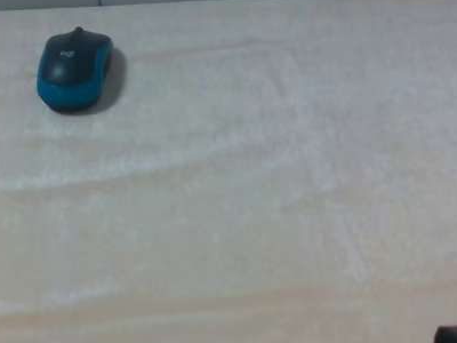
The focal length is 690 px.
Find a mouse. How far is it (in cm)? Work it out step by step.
Position in the image: (73, 66)
Edge pixels: (40, 61), (104, 79)
Apparent size = sqrt((104 - 40)^2 + (79 - 61)^2) = 66 px
True size ≈ 5.5 cm
Distance from the camera = focal length * true size / apparent size = 690 * 5.5 / 66 = 57.5 cm
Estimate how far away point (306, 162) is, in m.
0.50
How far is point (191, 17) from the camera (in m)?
0.65
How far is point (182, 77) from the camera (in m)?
0.59
